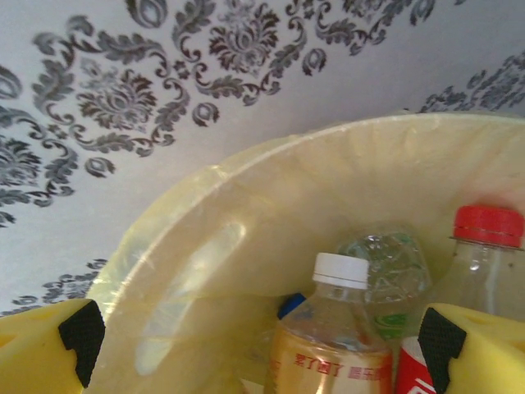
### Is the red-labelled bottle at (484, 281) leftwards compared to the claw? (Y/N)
N

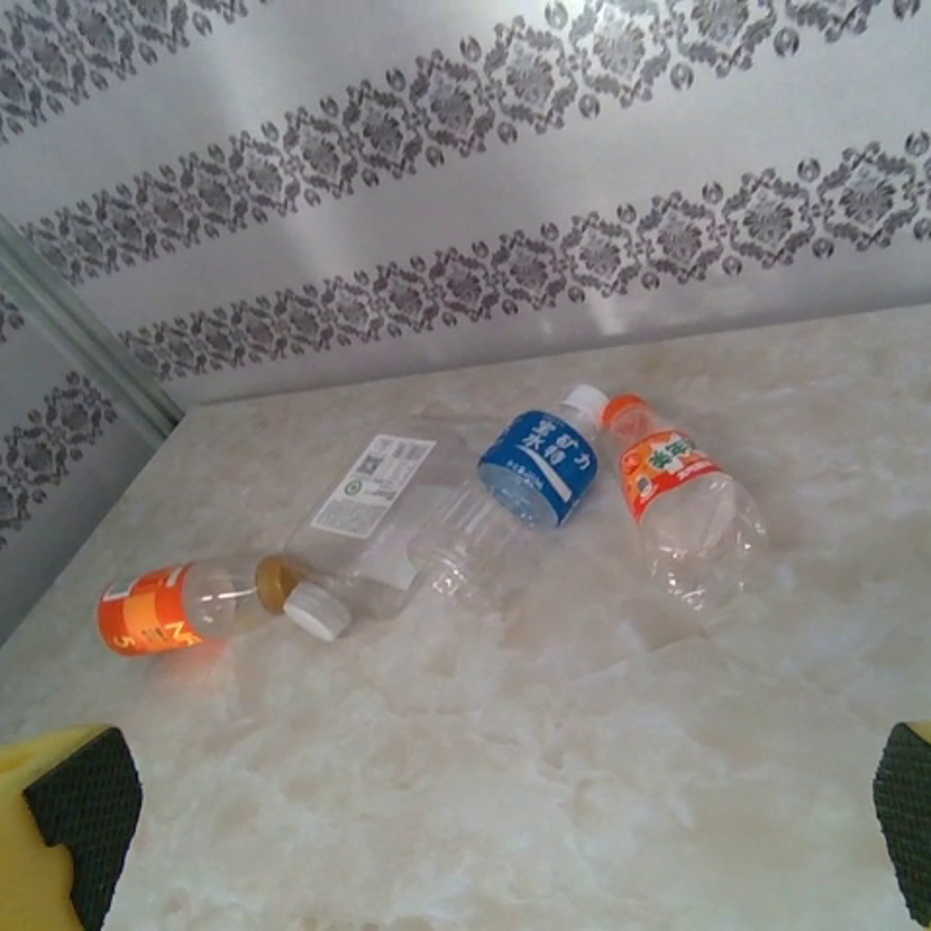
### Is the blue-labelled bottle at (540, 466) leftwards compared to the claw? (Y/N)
N

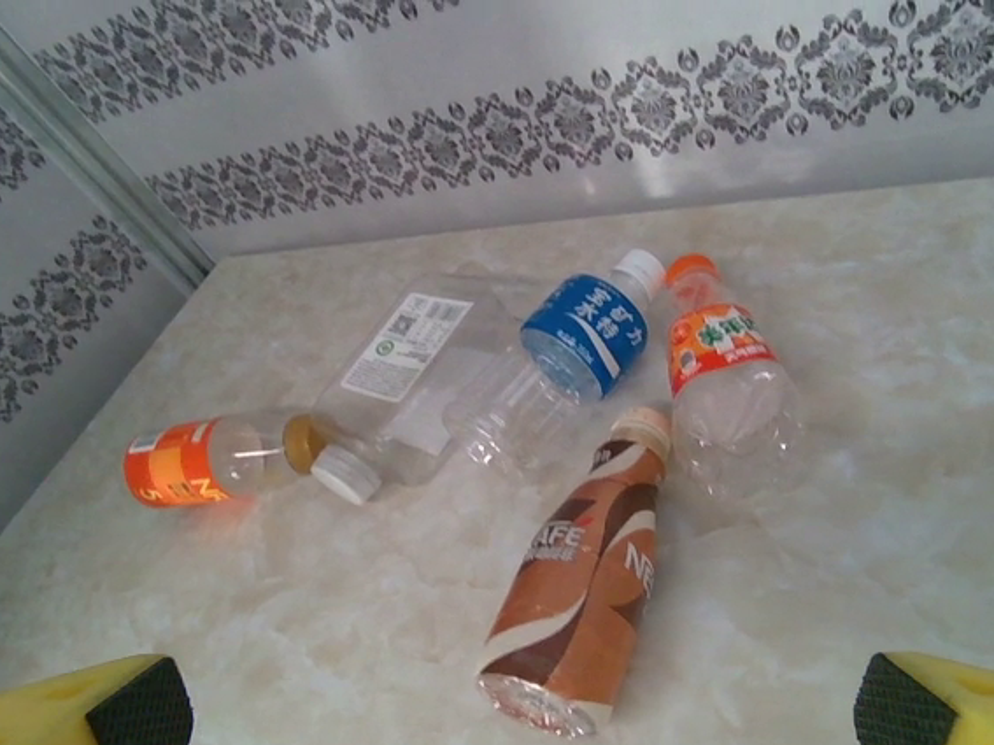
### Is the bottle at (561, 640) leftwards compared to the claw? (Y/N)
N

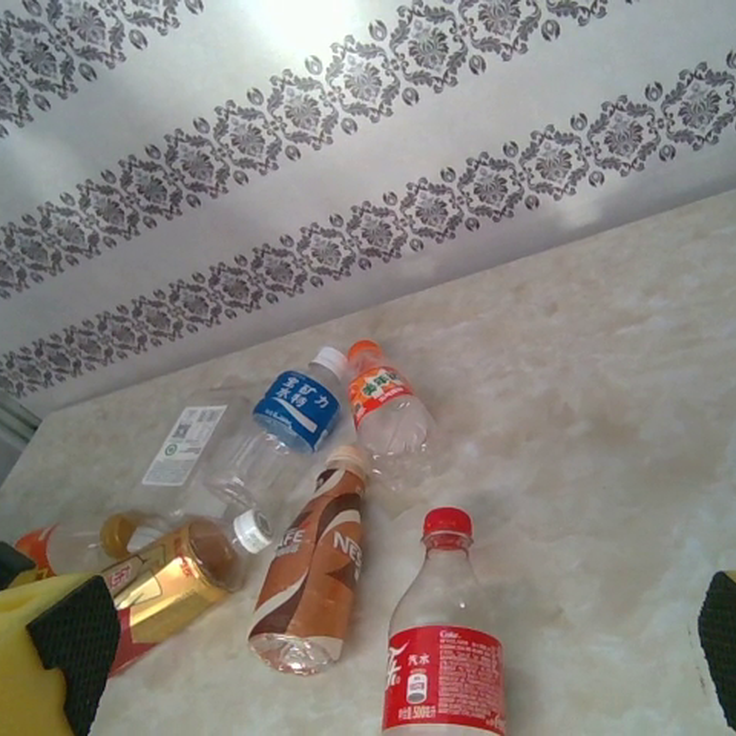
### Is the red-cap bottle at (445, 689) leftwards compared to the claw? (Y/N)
N

